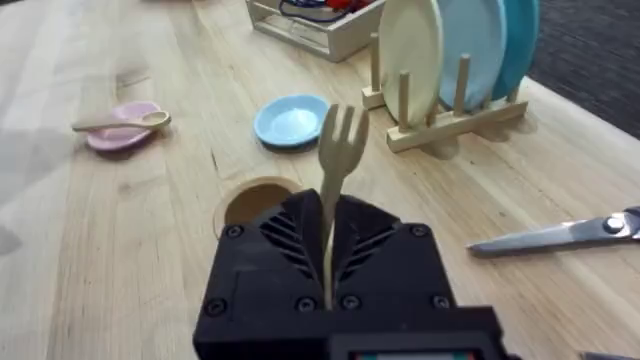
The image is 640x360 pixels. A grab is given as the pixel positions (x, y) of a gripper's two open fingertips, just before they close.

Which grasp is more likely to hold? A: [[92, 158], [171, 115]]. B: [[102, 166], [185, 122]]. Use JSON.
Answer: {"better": "A", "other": "slips"}

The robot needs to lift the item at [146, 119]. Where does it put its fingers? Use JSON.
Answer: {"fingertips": [[89, 153], [161, 106]]}

